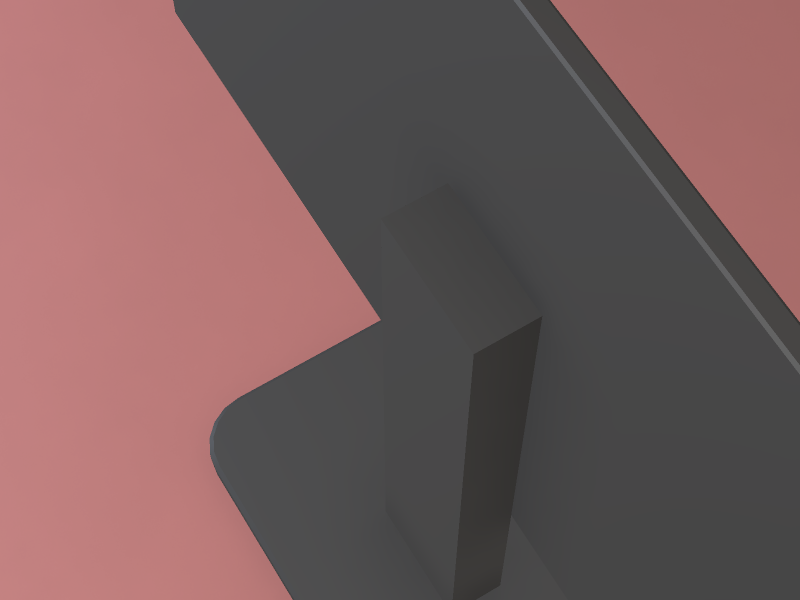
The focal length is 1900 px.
Q1. How far is the spot at column 220, row 91 from me, looking through this camera, in millimetres? Digits only.
A1. 952

Q2. Seen from the camera, which is farther off, the spot at column 307, row 195 or the spot at column 297, row 6?
A2. spot at column 307, row 195

Q3. Camera-wise, the spot at column 204, row 1 or the spot at column 135, row 52, which is closer?
A3. spot at column 204, row 1

